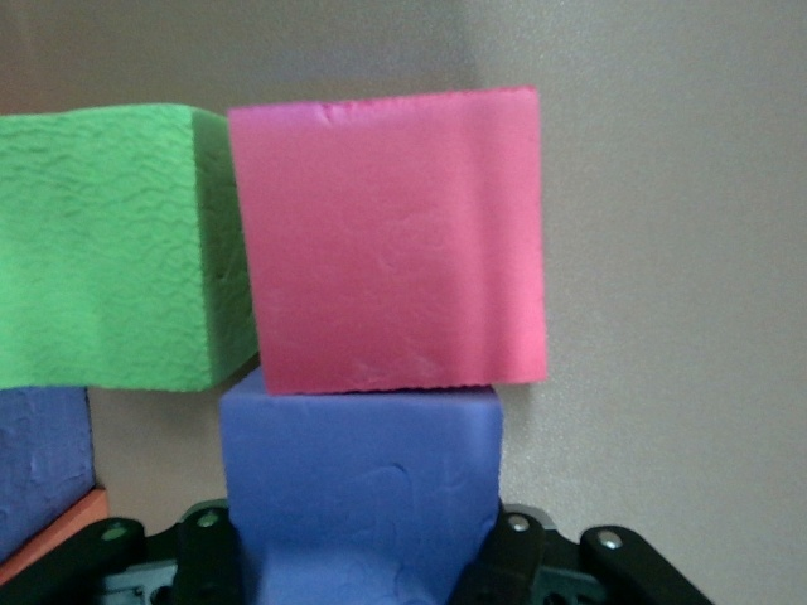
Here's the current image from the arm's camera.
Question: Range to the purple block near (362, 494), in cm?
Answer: ~10.1 centimetres

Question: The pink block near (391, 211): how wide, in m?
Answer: ~0.057 metres

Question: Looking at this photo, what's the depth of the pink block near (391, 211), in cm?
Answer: ~9.4 centimetres

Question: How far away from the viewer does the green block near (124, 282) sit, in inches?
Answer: ~3.9 inches

